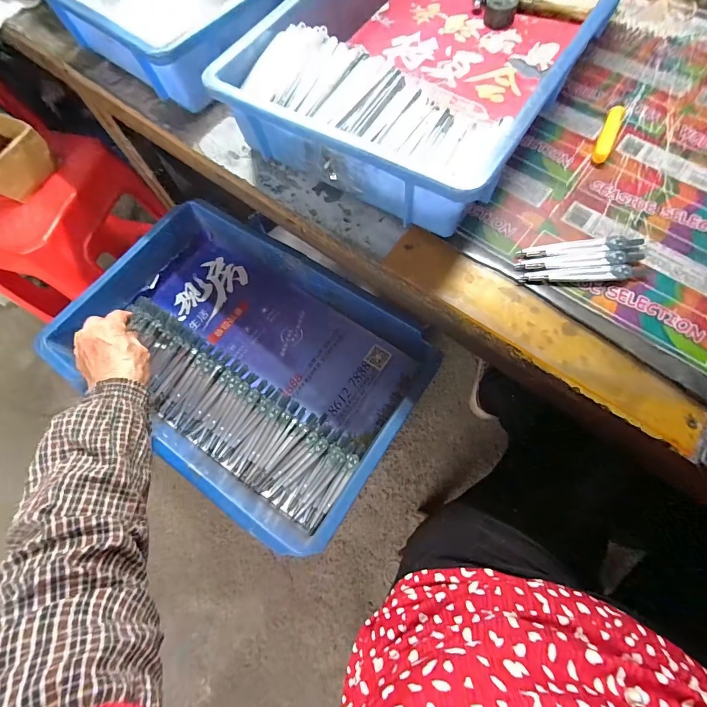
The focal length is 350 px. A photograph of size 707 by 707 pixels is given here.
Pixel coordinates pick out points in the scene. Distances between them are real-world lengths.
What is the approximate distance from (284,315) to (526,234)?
0.324 metres

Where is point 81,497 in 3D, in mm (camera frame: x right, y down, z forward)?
(-220, 117, 284)

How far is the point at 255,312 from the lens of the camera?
518 millimetres

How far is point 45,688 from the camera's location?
0.599 ft

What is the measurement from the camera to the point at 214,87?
332mm

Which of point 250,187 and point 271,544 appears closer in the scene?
point 271,544

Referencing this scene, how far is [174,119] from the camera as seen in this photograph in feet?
1.429

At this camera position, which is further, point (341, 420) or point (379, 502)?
point (379, 502)

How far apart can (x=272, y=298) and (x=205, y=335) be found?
0.361 feet

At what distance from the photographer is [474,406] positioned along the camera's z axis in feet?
3.030

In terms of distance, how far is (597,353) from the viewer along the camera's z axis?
0.295 metres

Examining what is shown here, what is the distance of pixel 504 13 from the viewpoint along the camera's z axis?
445mm

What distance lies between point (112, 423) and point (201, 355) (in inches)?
6.03

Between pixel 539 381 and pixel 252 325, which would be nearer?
pixel 539 381

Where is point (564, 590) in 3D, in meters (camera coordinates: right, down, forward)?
(0.192, 0.215, 0.318)

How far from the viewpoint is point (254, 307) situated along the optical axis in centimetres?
52.0

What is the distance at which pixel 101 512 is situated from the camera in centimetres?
28.7

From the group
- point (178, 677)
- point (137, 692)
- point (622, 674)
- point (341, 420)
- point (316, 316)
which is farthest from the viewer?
point (178, 677)

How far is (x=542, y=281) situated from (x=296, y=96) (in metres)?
0.285

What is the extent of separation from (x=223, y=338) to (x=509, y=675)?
0.460 meters

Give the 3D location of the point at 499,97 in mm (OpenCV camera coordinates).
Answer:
(167, -295, 405)

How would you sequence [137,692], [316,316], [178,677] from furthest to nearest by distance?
[178,677], [316,316], [137,692]

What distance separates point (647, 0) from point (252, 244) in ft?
2.016
